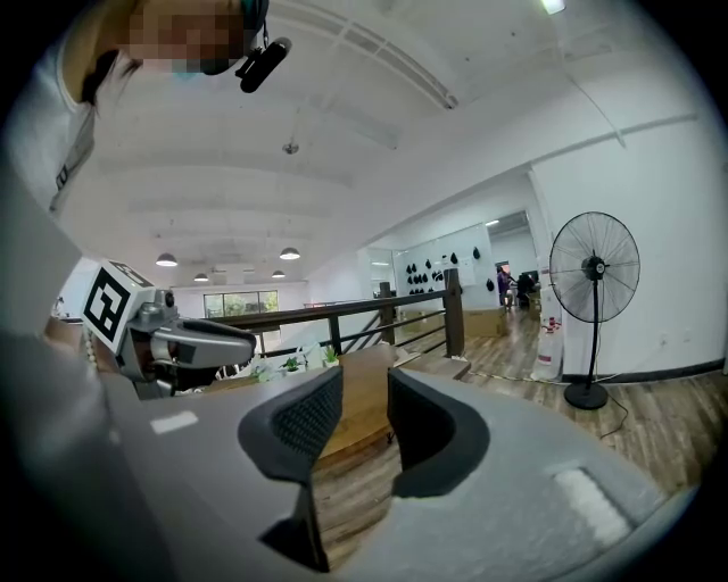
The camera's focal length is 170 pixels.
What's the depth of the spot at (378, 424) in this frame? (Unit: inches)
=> roughly 14.2 in
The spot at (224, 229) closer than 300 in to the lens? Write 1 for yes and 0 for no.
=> 1
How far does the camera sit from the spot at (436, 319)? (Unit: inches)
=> roughly 147.5 in
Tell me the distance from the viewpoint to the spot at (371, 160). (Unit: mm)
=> roughly 2935 mm
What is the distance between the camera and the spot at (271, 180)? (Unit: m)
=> roughly 2.901 m
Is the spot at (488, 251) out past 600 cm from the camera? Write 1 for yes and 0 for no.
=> 0
